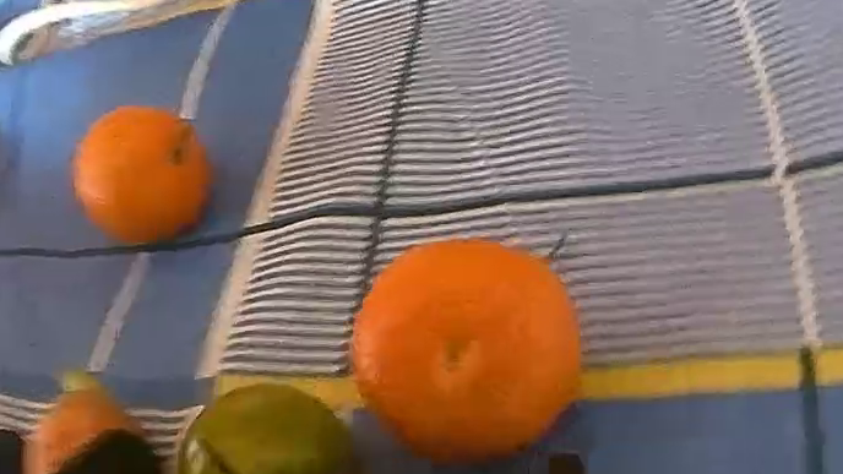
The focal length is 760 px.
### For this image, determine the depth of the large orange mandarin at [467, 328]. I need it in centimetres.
11.9

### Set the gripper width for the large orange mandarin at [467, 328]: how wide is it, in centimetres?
3.8

